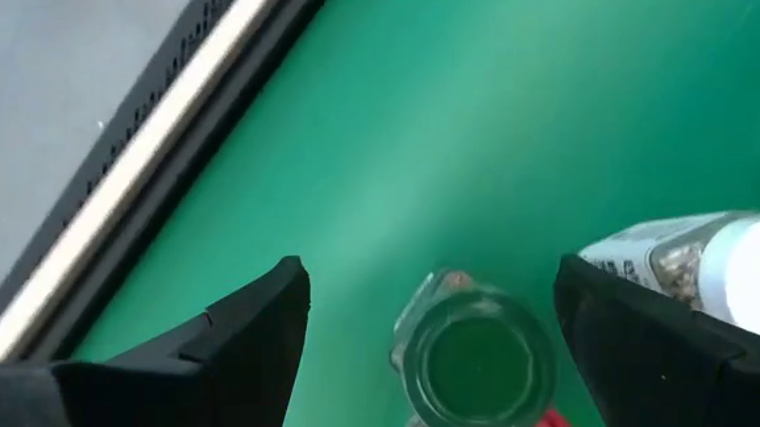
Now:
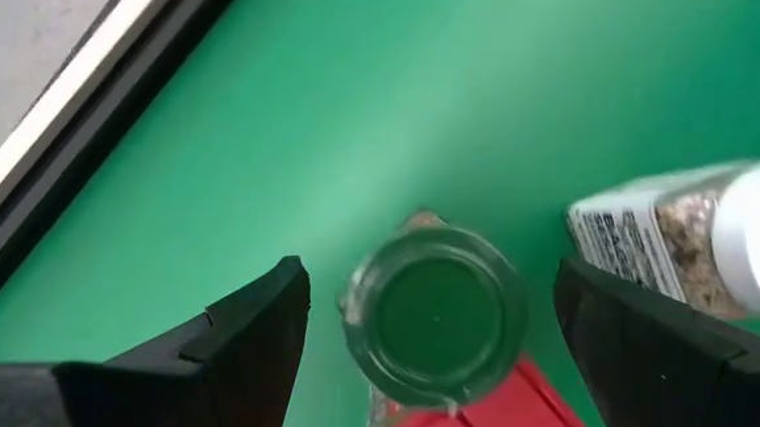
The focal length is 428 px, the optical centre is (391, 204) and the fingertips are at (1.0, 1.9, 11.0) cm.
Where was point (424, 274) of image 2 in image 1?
[465, 331]
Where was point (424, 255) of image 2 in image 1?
[465, 315]
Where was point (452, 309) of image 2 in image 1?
[491, 359]
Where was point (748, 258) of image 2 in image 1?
[728, 304]
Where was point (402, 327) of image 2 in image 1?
[450, 376]
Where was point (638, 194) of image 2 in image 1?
[636, 244]
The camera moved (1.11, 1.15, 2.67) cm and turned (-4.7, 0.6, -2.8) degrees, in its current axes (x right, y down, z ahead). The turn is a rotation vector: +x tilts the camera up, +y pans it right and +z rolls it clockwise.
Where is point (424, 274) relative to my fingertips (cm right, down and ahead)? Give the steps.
Match in image 1: (465, 331)
Lens distortion: small
With the camera's turn undone = (465, 331) rotated by (4.7, -0.6, 2.8) degrees = (454, 297)
Shift in x = 454 - 424 = 30 px
Pixels from centre = 454 - 391 = 63 px
Depth = (focal length * move right - pixels from centre * move ahead) / shift = (428 * 1.11 - 63 * 2.67) / 30 = (475.08 - 168.21) / 30 = 306.87 / 30 = 10.2 cm
Right of the camera = (x - centre x) * depth / focal length = (424 - 391) * 10.2 / 428 = 0.8 cm
Down from the camera = (y - centre y) * depth / focal length = (274 - 204) * 10.2 / 428 = 1.7 cm
From the fingertips = (right, down, depth) - fingertips = (0.8, 1.7, 10.2) - (1.0, 1.9, 11.0) = (-0.2, -0.2, -0.8) cm
If I closed now, would that point be between the fingertips? yes
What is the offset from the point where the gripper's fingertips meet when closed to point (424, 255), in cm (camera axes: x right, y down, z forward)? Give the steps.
Match in image 1: (465, 315)
Lens distortion: small
With the camera's turn undone = (465, 315) rotated by (4.7, -0.6, 2.8) degrees = (455, 281)
Shift in x = 455 - 424 = 31 px
Pixels from centre = 455 - 391 = 64 px
Depth = (focal length * move right - pixels from centre * move ahead) / shift = (428 * 1.11 - 64 * 2.67) / 31 = (475.08 - 170.88) / 31 = 304.2 / 31 = 9.8 cm
Right of the camera = (x - centre x) * depth / focal length = (424 - 391) * 9.8 / 428 = 0.8 cm
Down from the camera = (y - centre y) * depth / focal length = (255 - 204) * 9.8 / 428 = 1.2 cm
From the fingertips = (right, down, depth) - fingertips = (0.8, 1.2, 9.8) - (1.0, 1.9, 11.0) = (-0.2, -0.7, -1.2) cm
If I closed now, would that point be between the fingertips? maybe
